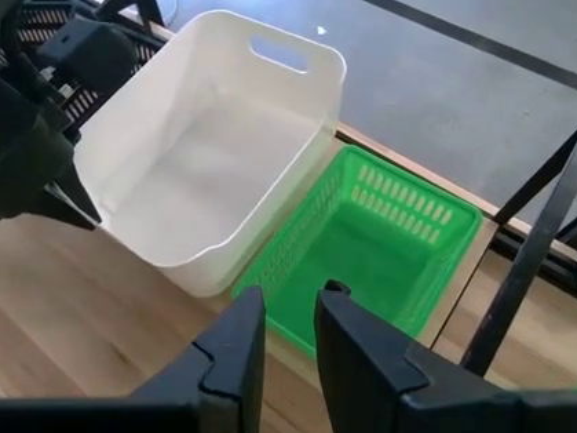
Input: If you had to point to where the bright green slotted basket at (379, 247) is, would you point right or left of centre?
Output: right
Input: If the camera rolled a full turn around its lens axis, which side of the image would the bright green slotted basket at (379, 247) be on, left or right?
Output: right
